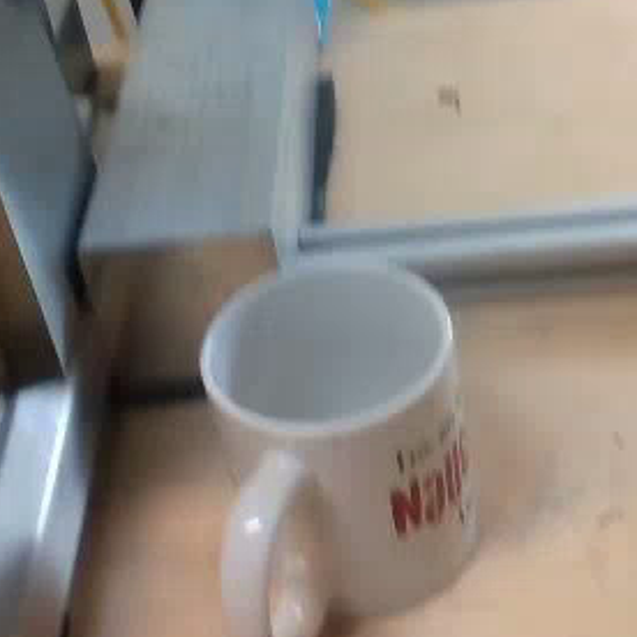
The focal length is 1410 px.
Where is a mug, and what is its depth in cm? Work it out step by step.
Pixel: (328, 375)
Edges: (323, 264), (354, 611)
Size in the image = sqrt((354 - 323)^2 + (611 - 264)^2) = 348 px
True size ≈ 11.5 cm
Depth = focal length * true size / size in the image = 1410 * 11.5 / 348 = 46.6 cm
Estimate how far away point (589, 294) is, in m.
0.582
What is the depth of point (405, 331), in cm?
47.5
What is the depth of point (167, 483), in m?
0.540
